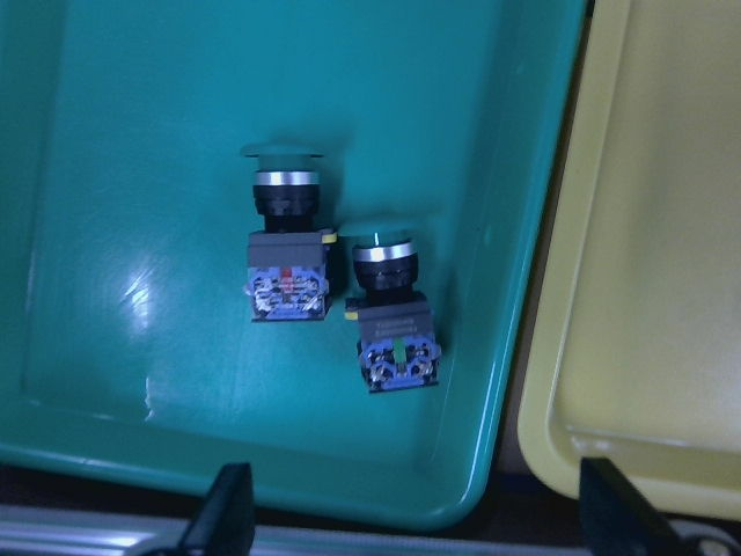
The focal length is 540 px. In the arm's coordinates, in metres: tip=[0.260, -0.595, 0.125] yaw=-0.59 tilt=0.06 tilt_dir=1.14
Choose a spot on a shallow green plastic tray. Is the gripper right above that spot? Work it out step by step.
Shallow green plastic tray: pixel (142, 379)
Spot straight below the gripper: (400, 390)
Offset right in the image ~ -0.134 m
Offset up in the image ~ 0.001 m
Image right, in the arm's axes = (cos(yaw), sin(yaw)) = (cos(-0.59), sin(-0.59)) = (0.831, -0.556)
Image up, in the arm's axes = (-sin(yaw), cos(yaw)) = (0.556, 0.831)
Move = offset right * image right + offset up * image up = -0.134 * (0.831, -0.556) + 0.001 * (0.556, 0.831) = (-0.111, 0.075) m
Goal = tip + move = (0.260, -0.595) + (-0.111, 0.075) = (0.149, -0.520) m
Length of the move = sqrt((-0.111)**2 + 0.075**2) = 0.134 m
Lined up (within 0.02 m)? 0.134 >= 0.02, so no
